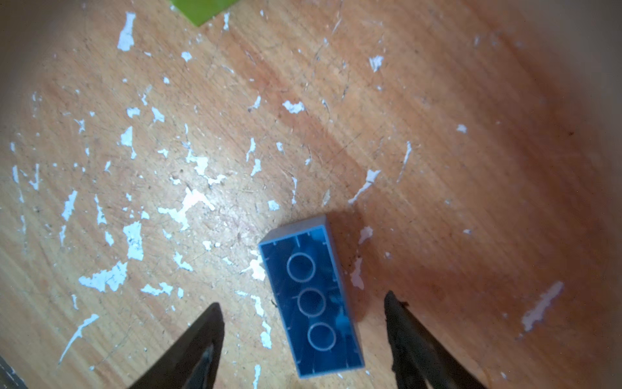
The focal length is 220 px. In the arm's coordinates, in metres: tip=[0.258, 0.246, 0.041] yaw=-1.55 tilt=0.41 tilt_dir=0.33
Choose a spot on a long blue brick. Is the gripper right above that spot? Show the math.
Long blue brick: pixel (313, 302)
Spot straight below the gripper: (306, 313)
Gap right in the picture ~ 0.002 m
Gap up in the picture ~ 0.002 m
Picture right, in the arm's axes = (cos(yaw), sin(yaw)) = (cos(-1.55), sin(-1.55)) = (0.021, -1.000)
Picture up, in the arm's axes = (-sin(yaw), cos(yaw)) = (1.000, 0.021)
Move = gap right * picture right + gap up * picture up = 0.002 * (0.021, -1.000) + 0.002 * (1.000, 0.021) = (0.002, -0.002) m
Goal = tip + move = (0.258, 0.246) + (0.002, -0.002) = (0.260, 0.244) m
Length of the move = sqrt(0.002**2 + (-0.002)**2) = 0.003 m
Lined up (within 0.02 m)? 0.003 < 0.02, so yes
